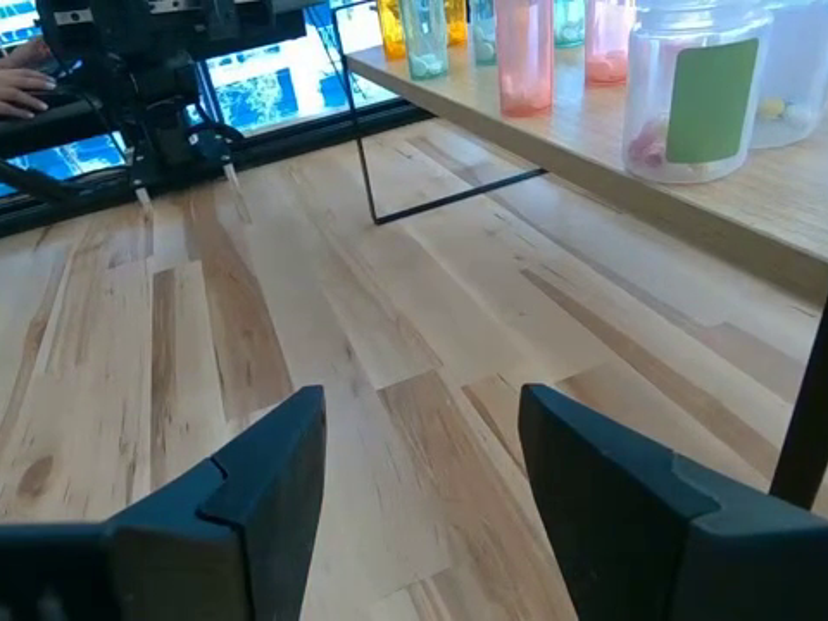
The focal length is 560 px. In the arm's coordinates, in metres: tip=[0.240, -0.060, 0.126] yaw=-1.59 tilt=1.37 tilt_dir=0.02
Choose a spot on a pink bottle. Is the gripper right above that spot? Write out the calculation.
Pink bottle: pixel (518, 43)
Going straight down, the gripper lands: below the picture
Gap right in the picture ≈ 0.051 m
Gap up in the picture ≈ 0.163 m
Picture right, in the arm's axes = (cos(yaw), sin(yaw)) = (cos(-1.59), sin(-1.59)) = (-0.019, -1.000)
Picture up, in the arm's axes = (-sin(yaw), cos(yaw)) = (1.000, -0.019)
Move = gap right * picture right + gap up * picture up = 0.051 * (-0.019, -1.000) + 0.163 * (1.000, -0.019) = (0.162, -0.054) m
Goal = tip + move = (0.240, -0.060) + (0.162, -0.054) = (0.402, -0.114) m
Length of the move = sqrt(0.162^2 + (-0.054)^2) = 0.171 m
Lined up (within 0.02 m)? 0.171 >= 0.02, so no
